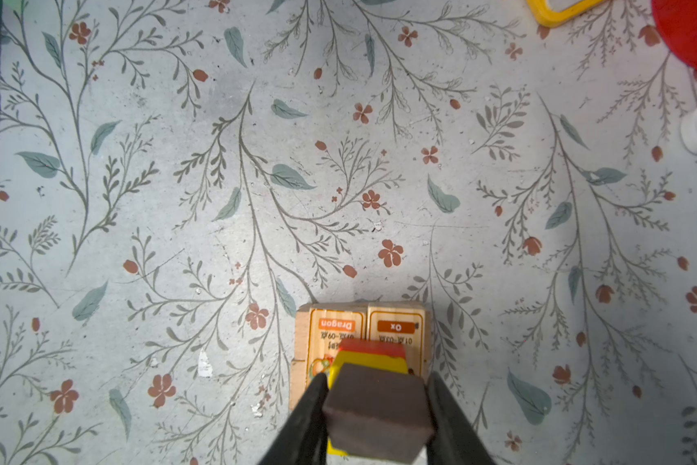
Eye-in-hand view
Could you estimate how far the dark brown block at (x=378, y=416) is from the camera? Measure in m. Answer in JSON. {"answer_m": 0.075}
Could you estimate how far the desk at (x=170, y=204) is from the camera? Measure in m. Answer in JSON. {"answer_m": 0.189}
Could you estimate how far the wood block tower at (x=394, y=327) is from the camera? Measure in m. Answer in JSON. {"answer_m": 0.136}
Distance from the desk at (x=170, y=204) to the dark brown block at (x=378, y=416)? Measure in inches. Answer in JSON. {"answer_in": 7.6}
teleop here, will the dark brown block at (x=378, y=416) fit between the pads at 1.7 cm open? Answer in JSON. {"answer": false}
